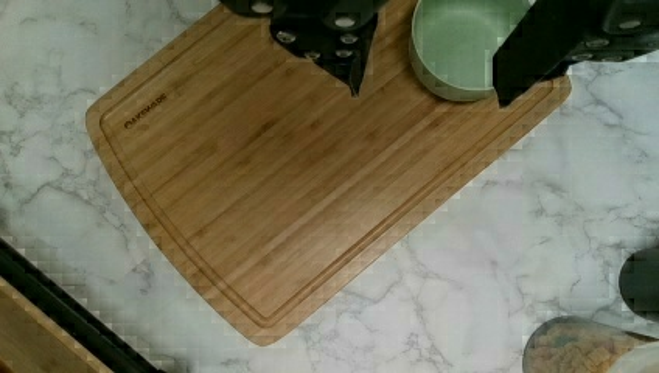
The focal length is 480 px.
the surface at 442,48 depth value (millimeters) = 471
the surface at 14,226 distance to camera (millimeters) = 473
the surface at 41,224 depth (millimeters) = 474
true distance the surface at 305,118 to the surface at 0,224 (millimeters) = 318
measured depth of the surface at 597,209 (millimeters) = 478
